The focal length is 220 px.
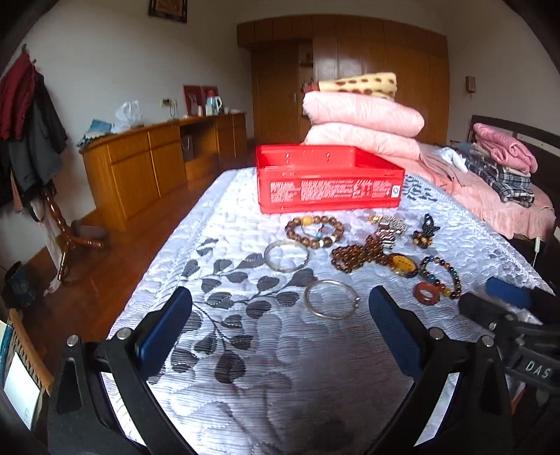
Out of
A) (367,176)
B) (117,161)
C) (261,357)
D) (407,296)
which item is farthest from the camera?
(117,161)

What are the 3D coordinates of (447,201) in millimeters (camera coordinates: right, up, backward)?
(367, 64, -371)

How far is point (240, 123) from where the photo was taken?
2.67 m

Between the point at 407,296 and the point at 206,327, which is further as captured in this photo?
the point at 407,296

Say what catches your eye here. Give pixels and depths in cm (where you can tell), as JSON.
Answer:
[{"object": "brown bead bracelet", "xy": [315, 232]}, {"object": "white quilted bedspread", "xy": [245, 350], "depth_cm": 13.5}, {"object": "silver bangle", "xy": [331, 298]}, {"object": "red box", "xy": [329, 182], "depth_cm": 30.3}]

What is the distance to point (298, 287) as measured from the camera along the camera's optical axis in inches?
7.52

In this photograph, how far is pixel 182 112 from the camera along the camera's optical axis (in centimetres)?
210.5

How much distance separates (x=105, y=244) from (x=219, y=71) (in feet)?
9.62

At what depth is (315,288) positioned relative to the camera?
191mm

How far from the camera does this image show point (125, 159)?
3.747 feet

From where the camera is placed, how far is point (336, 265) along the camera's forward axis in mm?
212

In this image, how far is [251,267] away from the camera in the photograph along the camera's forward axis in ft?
0.71

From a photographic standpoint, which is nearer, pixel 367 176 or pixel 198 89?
pixel 367 176

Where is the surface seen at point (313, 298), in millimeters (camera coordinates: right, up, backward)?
(28, -60, -180)

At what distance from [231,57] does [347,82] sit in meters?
3.05

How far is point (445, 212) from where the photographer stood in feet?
1.06

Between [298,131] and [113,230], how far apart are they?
350.2 centimetres

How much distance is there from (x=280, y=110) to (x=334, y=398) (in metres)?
4.29
